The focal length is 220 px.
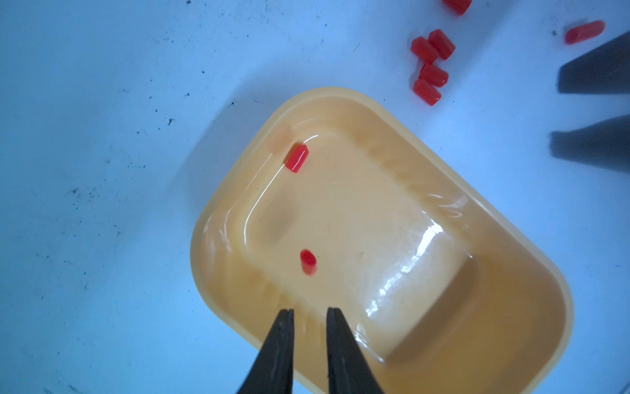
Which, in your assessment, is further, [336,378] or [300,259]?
[300,259]

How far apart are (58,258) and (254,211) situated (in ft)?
0.638

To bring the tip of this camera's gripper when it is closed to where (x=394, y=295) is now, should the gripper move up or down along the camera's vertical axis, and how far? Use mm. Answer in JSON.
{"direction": "down", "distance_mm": 39}

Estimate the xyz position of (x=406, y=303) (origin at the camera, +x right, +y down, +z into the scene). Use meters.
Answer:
(0.090, 0.098, 0.210)

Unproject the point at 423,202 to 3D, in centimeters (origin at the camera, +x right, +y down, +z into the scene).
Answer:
(10.2, 0.7, 20.1)

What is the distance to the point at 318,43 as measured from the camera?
0.629 ft

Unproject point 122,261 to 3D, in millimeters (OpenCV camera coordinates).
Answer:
(-181, 60, 210)

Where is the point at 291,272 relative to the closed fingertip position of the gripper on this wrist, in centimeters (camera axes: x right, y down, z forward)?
(-1.9, 1.8, 11.3)

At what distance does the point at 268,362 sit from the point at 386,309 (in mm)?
178

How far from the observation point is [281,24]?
19.1 cm

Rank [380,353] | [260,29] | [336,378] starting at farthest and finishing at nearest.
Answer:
[380,353], [260,29], [336,378]

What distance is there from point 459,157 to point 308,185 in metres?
0.139

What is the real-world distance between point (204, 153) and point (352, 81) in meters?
0.146

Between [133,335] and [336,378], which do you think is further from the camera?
[133,335]

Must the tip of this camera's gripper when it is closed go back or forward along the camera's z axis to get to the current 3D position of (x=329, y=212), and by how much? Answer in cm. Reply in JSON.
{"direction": "forward", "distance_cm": 10.8}

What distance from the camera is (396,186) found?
20.0cm

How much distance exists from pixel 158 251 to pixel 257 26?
212 mm

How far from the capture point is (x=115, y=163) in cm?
20.2

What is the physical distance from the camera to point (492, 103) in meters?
0.196

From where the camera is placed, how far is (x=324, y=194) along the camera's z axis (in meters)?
0.201

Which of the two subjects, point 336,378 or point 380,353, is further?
point 380,353

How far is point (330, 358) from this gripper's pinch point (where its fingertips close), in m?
0.018

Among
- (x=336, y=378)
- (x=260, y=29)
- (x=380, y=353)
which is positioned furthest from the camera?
(x=380, y=353)

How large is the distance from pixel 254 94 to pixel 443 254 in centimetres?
22.2

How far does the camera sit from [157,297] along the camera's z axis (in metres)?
0.214

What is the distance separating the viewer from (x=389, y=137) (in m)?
0.150

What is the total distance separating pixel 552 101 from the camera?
0.641 ft
